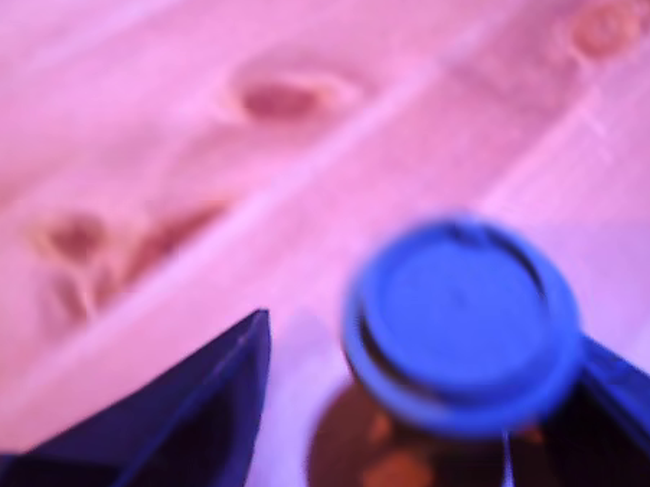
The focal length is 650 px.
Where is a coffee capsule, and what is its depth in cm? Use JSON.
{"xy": [463, 323], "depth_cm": 9.4}
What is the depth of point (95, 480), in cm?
6.7
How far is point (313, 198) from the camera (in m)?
0.17
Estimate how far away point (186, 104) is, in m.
0.20
